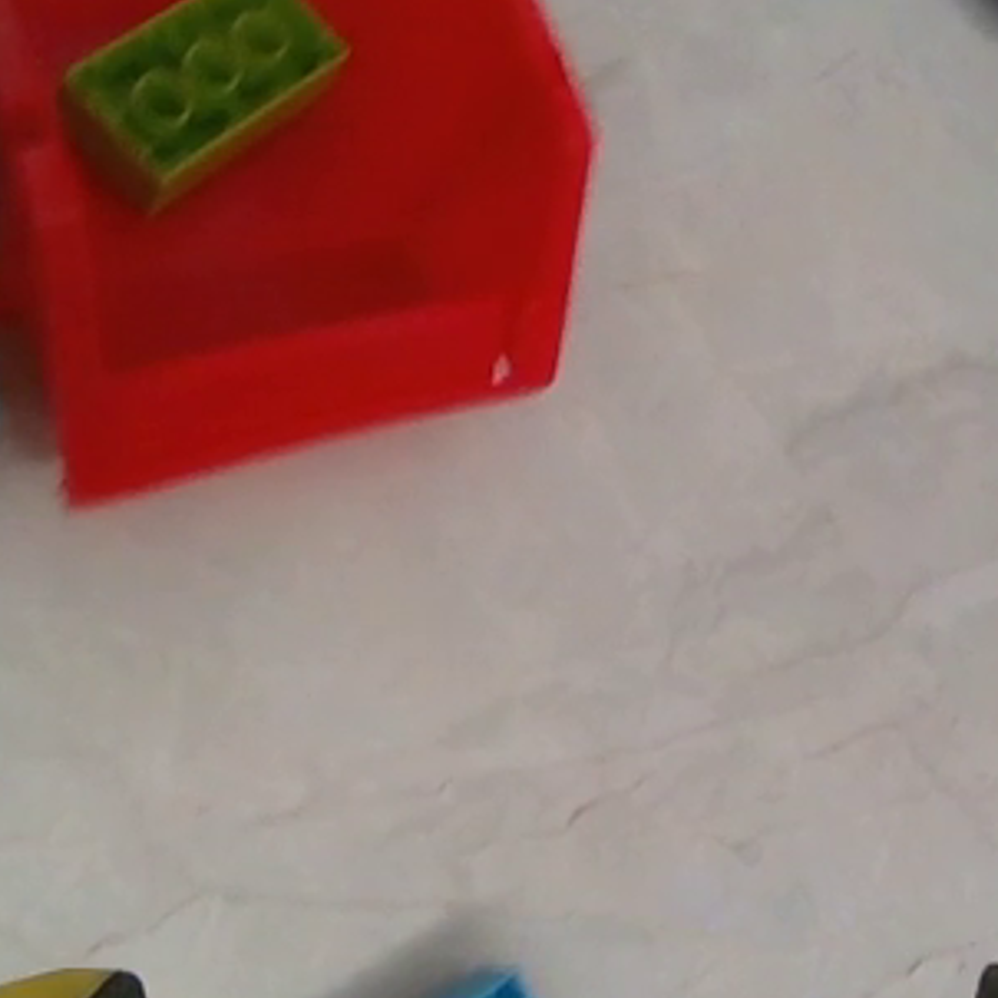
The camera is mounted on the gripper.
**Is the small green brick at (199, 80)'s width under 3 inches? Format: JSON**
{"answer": true}

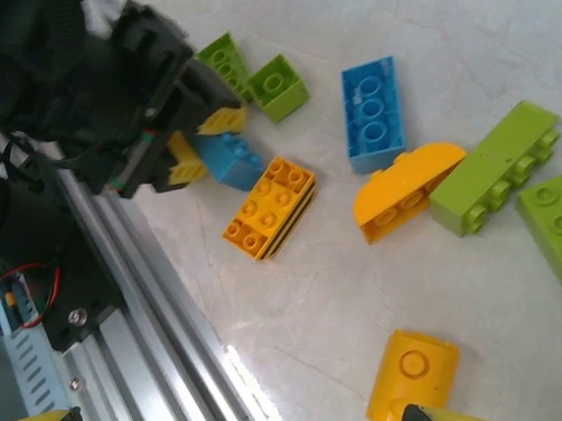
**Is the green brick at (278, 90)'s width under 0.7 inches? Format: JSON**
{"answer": false}

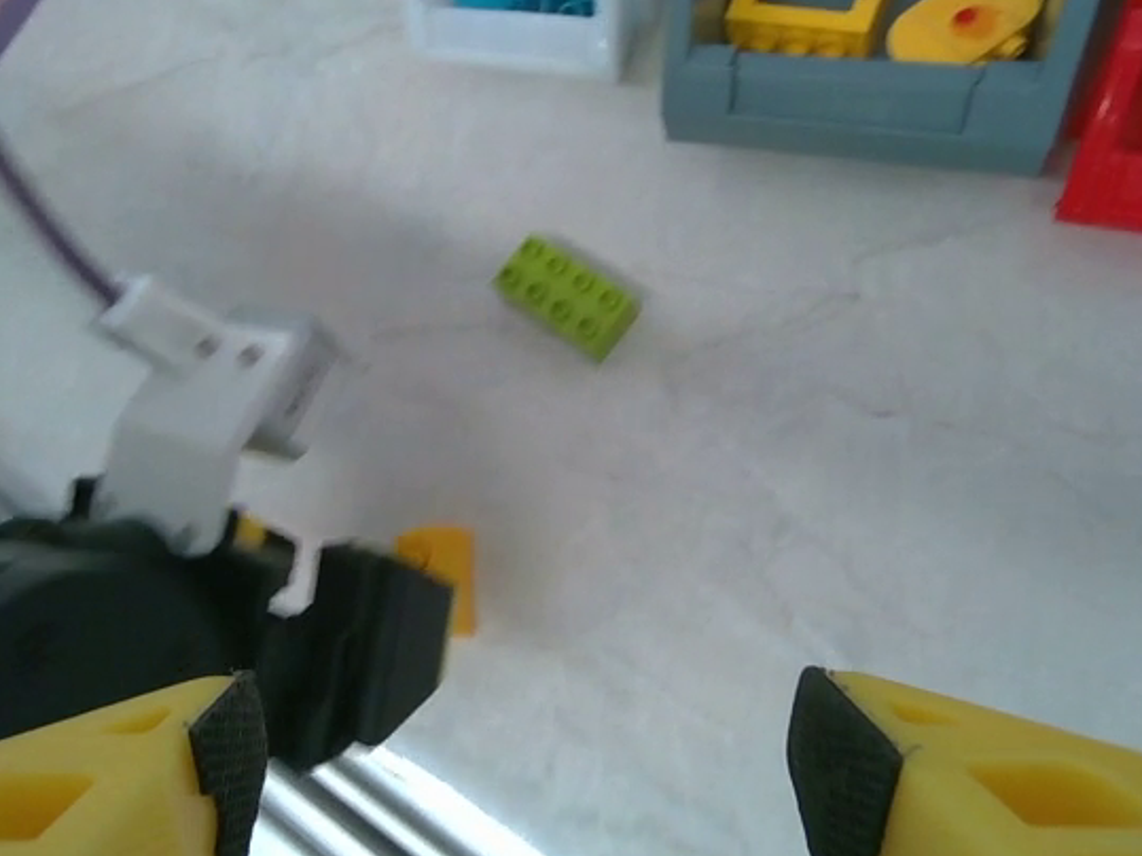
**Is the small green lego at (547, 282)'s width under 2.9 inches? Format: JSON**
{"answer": true}

